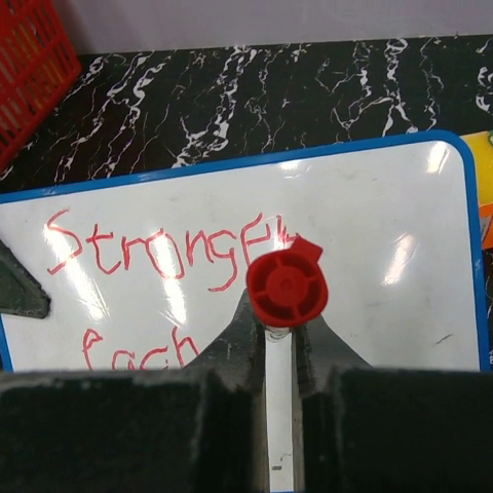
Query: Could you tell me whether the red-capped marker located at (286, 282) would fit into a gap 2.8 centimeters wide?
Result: Yes
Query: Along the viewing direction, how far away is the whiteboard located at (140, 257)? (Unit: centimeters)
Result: 24.2
